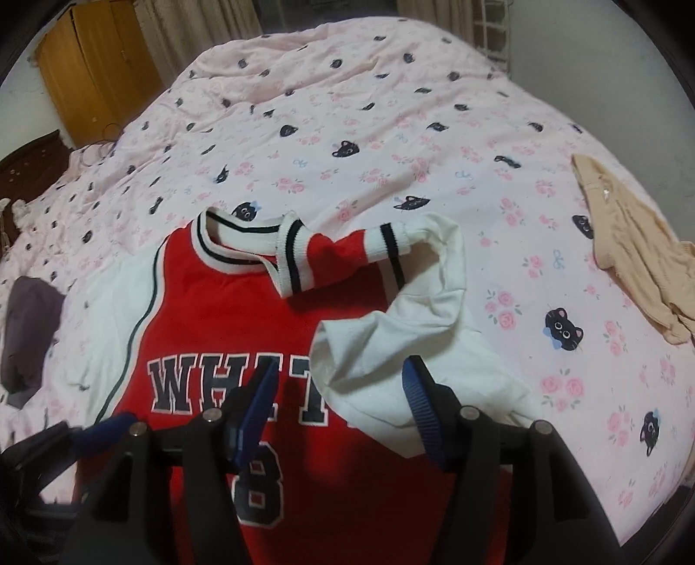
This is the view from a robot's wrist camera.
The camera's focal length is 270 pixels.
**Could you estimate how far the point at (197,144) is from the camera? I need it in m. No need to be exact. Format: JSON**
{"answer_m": 0.43}

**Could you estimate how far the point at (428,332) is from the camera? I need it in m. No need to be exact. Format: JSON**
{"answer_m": 0.12}

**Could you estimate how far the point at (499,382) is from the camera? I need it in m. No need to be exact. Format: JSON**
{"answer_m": 0.11}

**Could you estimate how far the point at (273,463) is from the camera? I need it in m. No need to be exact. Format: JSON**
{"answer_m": 0.11}

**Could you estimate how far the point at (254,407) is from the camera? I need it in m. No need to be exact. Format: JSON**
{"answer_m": 0.08}

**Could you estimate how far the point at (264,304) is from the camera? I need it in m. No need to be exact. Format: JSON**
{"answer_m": 0.17}

